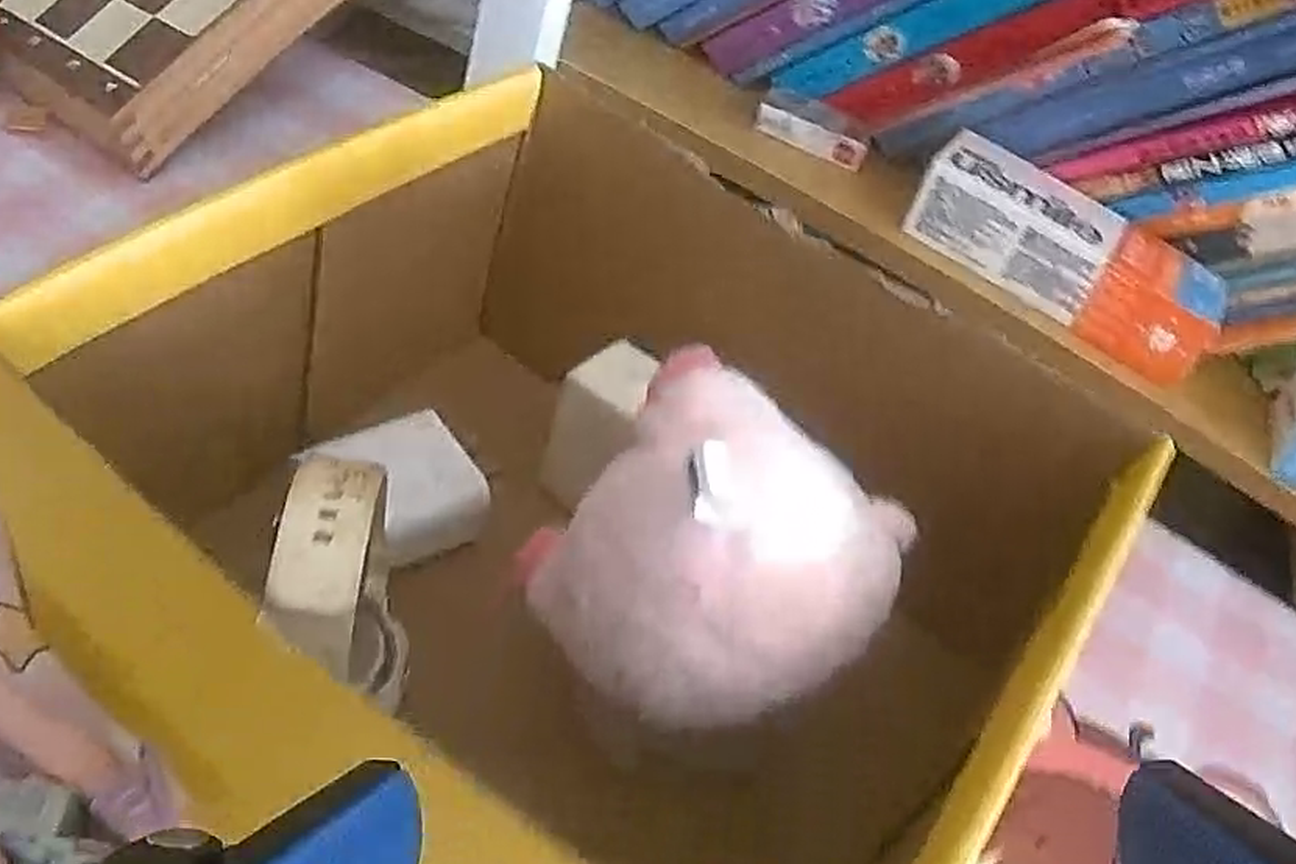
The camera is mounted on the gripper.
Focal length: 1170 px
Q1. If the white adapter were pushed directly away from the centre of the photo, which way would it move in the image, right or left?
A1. Left.

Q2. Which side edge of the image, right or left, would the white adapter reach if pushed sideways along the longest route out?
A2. Right.

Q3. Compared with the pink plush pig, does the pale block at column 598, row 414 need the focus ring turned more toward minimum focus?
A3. No.

